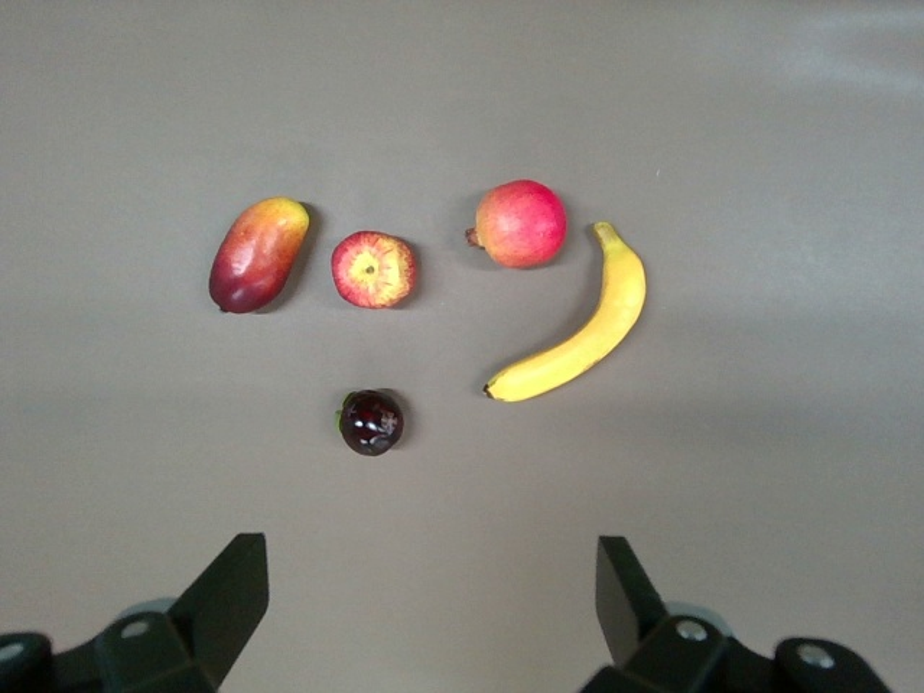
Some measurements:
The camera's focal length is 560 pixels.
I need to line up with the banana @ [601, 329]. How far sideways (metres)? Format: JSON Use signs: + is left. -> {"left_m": -0.128}
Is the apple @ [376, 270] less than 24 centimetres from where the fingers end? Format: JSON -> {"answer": false}
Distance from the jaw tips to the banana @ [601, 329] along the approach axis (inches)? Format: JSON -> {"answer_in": 13.2}
